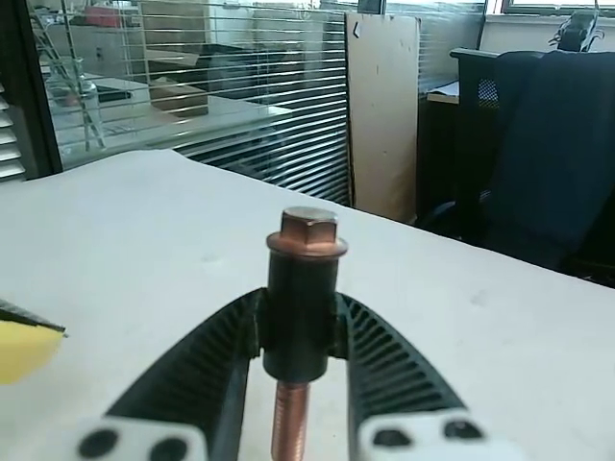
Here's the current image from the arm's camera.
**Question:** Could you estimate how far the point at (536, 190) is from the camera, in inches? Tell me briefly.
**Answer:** 18.2 inches.

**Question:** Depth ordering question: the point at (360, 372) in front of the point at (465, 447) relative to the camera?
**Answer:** no

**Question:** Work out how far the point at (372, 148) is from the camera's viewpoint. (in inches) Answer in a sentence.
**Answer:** The depth is 55.9 inches.

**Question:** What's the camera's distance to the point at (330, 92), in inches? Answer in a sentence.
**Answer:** The camera is 50.4 inches from the point at (330, 92).

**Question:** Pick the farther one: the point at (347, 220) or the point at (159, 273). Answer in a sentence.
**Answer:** The point at (347, 220) is the more distant one.

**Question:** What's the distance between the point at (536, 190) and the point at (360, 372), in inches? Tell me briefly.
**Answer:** Around 17.2 inches, point to point.

